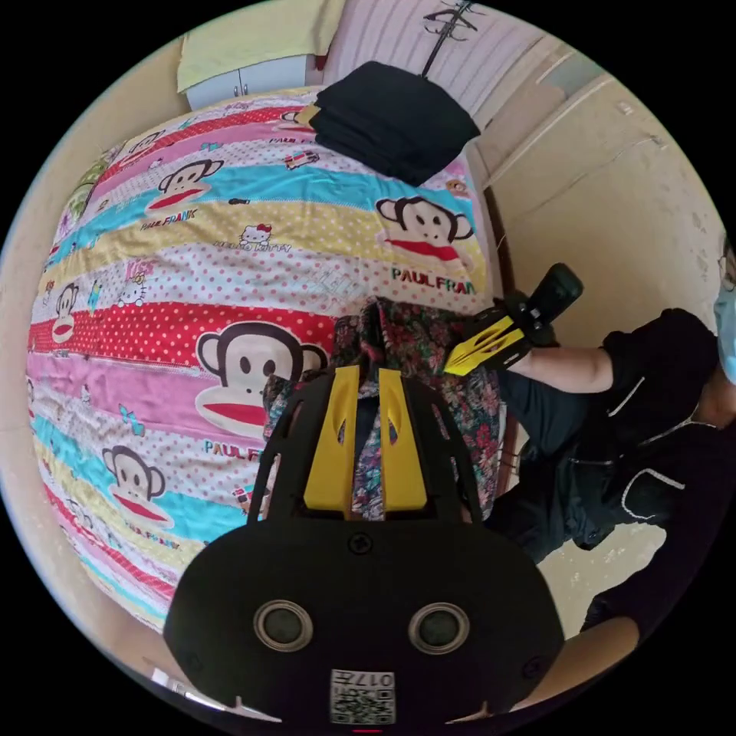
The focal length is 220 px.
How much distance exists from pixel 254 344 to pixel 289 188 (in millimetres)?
342

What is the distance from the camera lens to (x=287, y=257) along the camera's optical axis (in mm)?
327

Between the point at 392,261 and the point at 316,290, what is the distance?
14.5 cm

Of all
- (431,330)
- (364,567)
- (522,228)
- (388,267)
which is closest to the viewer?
(364,567)

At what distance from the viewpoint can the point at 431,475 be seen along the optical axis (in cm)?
6.9

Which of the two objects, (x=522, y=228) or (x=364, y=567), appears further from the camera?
(x=522, y=228)

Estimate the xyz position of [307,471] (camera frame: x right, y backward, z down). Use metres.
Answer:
(-0.023, -0.069, 0.033)

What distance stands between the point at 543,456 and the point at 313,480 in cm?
73.9

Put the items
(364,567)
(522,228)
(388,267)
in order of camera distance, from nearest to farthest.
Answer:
1. (364,567)
2. (388,267)
3. (522,228)

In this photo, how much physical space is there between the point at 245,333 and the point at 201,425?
0.18 metres

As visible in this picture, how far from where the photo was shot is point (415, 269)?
1.168 feet

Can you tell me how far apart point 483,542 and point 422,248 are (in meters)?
0.43

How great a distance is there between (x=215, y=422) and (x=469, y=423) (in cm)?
39.4

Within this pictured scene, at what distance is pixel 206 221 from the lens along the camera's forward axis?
28.8 cm

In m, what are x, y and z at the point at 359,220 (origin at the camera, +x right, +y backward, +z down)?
(-0.026, -0.353, -0.299)

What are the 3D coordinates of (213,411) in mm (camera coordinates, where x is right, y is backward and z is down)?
(-269, -304, 60)

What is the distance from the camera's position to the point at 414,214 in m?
0.37

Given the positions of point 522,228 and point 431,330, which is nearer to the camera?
point 431,330

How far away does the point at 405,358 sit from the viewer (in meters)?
0.23

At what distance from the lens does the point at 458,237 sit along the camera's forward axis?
36.9cm

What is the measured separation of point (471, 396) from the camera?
10.32 inches

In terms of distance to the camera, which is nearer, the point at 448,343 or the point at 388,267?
the point at 448,343

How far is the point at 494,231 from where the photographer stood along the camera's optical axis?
4.034 ft
